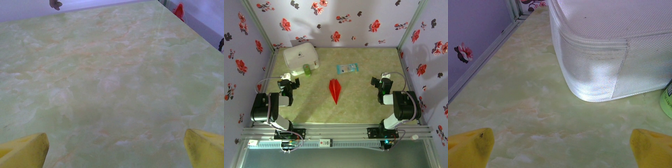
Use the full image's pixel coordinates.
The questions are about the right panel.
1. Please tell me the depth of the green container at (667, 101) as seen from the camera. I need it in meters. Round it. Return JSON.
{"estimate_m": 0.16}
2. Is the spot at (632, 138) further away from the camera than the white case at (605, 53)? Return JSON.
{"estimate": false}
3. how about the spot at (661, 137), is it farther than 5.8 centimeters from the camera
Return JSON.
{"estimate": true}
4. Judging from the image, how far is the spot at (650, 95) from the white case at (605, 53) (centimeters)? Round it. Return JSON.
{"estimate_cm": 11}
